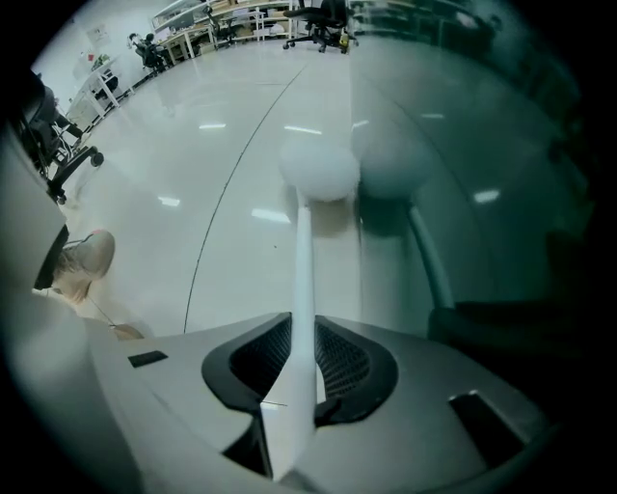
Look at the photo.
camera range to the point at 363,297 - 19.2 centimetres
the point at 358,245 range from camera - 21.2 centimetres
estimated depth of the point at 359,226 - 22.0 centimetres
